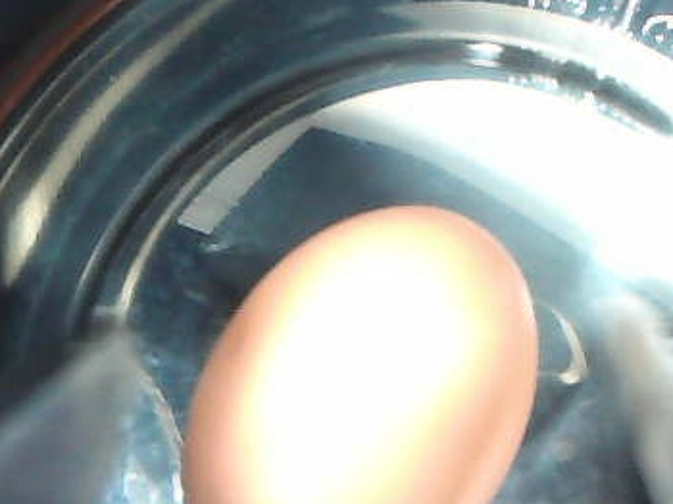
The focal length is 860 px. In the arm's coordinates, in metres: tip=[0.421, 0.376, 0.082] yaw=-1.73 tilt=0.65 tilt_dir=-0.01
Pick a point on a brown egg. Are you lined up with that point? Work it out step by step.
Brown egg: pixel (364, 399)
Going straight down, the gripper lands at: (382, 332)
Offset right in the picture ≈ 0.002 m
Offset up in the picture ≈ -0.010 m
Picture right, in the arm's axes = (cos(yaw), sin(yaw)) = (cos(-1.73), sin(-1.73)) = (-0.159, -0.987)
Picture up, in the arm's axes = (-sin(yaw), cos(yaw)) = (0.987, -0.159)
Move = offset right × picture right + offset up × picture up = 0.002 × (-0.159, -0.987) + (-0.010) × (0.987, -0.159) = (-0.010, 0.000) m
Goal = tip + move = (0.421, 0.376) + (-0.010, 0.000) = (0.411, 0.376) m
Length of the move = √((-0.010)² + 0.000²) = 0.010 m
Lined up (within 0.02 m)? 0.010 < 0.02, so yes
